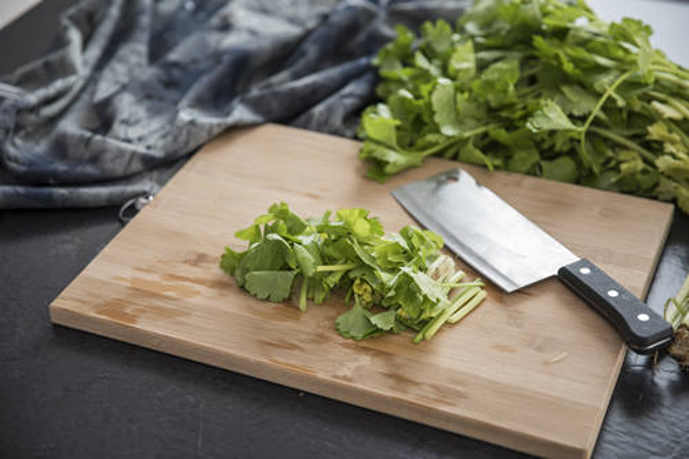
lens-to-chef's knife distance = 95.1 centimetres.
